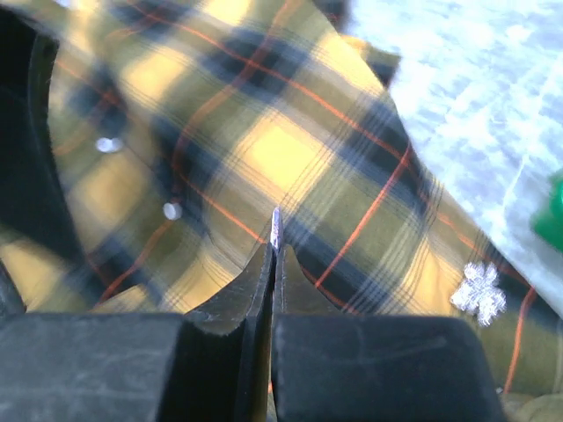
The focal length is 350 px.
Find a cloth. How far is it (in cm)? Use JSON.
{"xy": [244, 109], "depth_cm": 23.7}
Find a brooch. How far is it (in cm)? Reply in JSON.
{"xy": [478, 296], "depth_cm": 23.3}
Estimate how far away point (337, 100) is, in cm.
23.6
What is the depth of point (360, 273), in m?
0.21
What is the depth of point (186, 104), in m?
0.25
